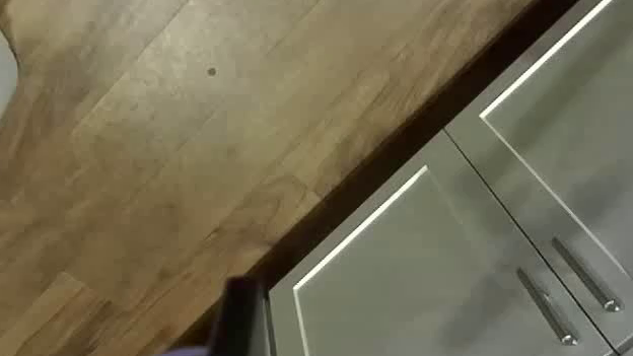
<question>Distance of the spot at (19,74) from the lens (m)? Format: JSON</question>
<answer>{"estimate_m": 1.222}</answer>
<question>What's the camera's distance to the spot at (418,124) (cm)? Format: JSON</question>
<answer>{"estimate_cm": 135.1}</answer>
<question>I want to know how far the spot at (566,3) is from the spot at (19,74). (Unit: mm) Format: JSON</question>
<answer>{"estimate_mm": 917}</answer>
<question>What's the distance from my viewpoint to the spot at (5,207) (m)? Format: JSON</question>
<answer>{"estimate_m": 1.311}</answer>
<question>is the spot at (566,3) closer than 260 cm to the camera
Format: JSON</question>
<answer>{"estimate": true}</answer>
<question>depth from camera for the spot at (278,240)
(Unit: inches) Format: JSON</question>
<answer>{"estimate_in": 55.6}</answer>
